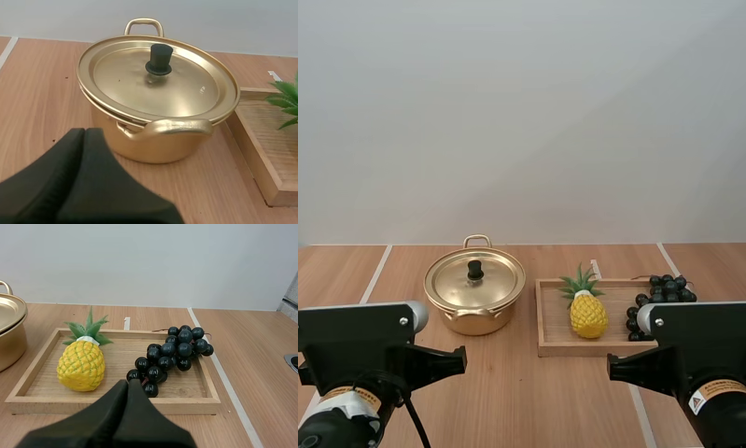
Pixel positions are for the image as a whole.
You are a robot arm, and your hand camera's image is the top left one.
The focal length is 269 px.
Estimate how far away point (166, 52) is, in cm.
27.1
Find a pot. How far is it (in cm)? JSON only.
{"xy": [158, 98], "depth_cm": 25.4}
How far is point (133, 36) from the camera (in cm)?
34.9
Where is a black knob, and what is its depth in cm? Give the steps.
Position in the image: (160, 58)
Opposite edges: (157, 75), (160, 43)
Apparent size = √((160 − 157)² + (75 − 43)²) = 32 px
Actual size ≈ 3.3 cm
Depth = focal length × actual size ÷ apparent size = 269 × 3.3 ÷ 32 = 27.7 cm
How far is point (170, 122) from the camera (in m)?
0.204
